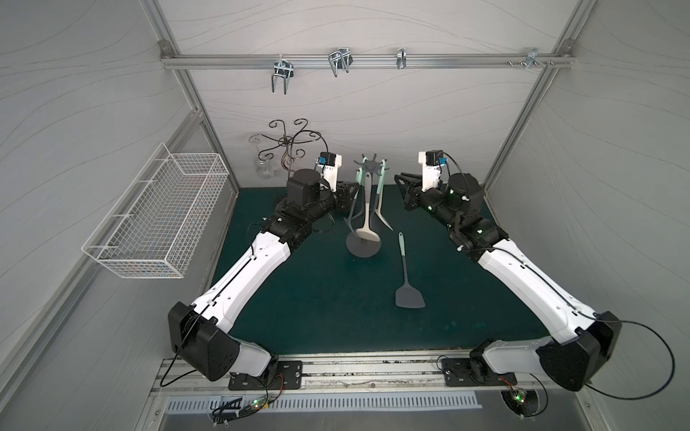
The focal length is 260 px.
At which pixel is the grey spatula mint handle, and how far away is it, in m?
(407, 296), 0.886 m
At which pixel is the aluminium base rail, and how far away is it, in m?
(342, 372), 0.760 m
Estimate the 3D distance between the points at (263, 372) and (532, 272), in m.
0.625
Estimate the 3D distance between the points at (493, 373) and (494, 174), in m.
0.839
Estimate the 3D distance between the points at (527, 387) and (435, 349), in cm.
25.5
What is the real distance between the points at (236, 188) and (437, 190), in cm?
97.9
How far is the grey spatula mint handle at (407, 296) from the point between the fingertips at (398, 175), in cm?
43.4
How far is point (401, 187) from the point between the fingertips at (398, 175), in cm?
4.2
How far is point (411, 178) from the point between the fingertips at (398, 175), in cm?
6.3
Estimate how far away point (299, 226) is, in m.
0.537
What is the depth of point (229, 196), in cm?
122.5
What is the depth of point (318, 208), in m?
0.605
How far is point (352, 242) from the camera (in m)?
1.036
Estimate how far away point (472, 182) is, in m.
0.514
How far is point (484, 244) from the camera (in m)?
0.505
